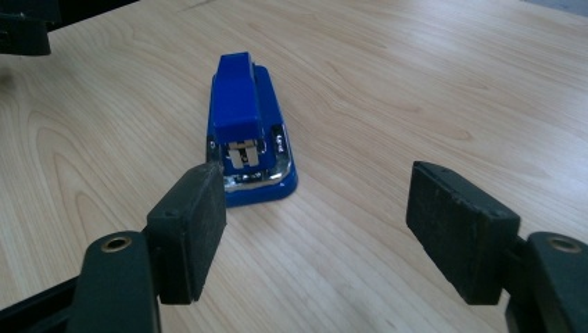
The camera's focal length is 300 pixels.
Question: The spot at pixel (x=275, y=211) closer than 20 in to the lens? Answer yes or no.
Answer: yes

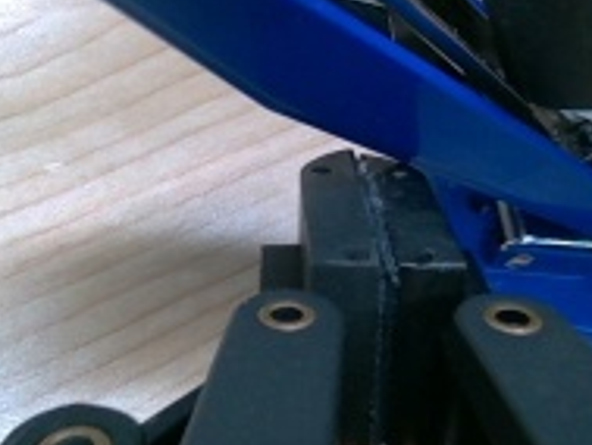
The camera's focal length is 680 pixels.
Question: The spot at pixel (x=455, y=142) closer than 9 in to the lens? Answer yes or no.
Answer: yes

